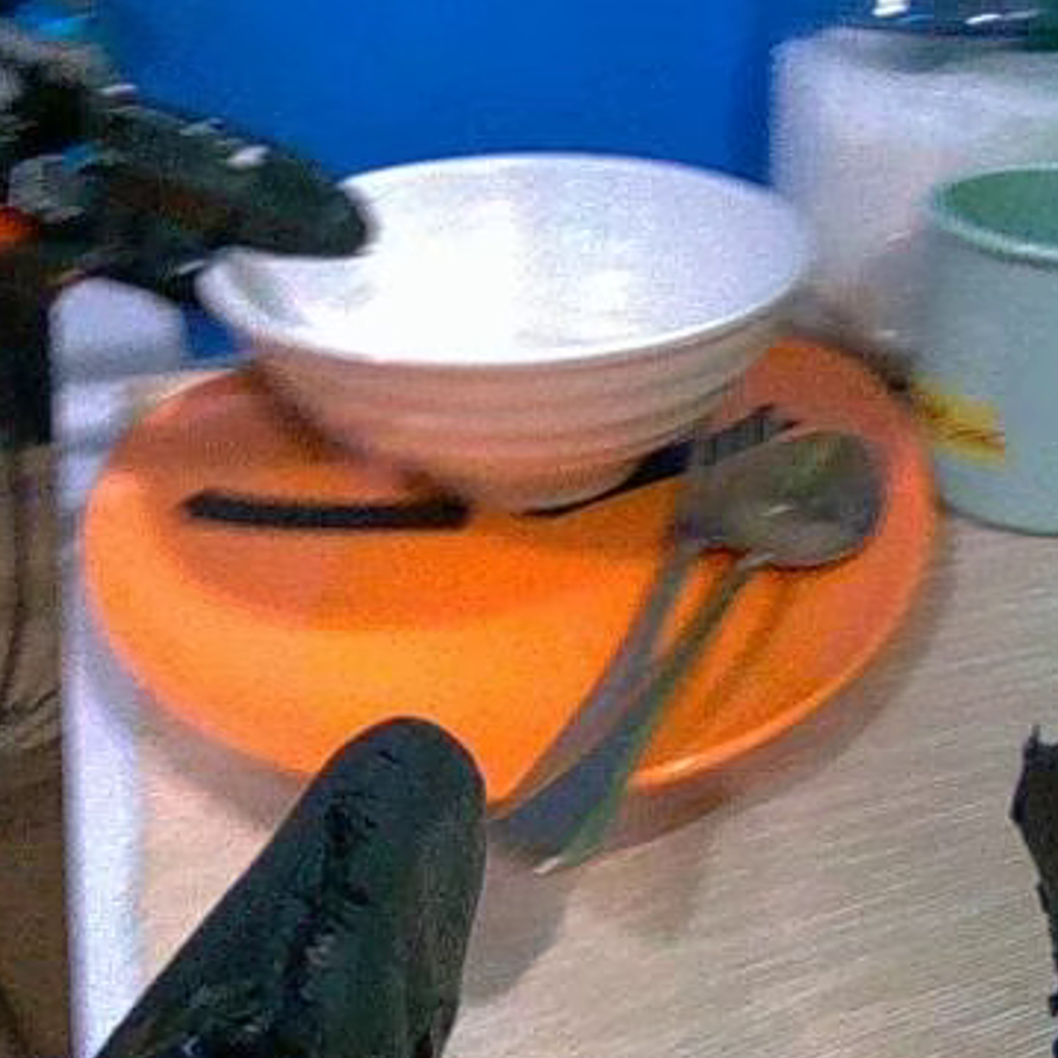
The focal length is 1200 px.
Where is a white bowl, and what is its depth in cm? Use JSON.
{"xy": [546, 310], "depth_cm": 38.3}
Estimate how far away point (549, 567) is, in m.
0.31
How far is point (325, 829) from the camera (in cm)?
7.9
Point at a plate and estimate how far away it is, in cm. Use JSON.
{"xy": [284, 640], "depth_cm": 28.4}
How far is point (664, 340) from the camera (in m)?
0.27
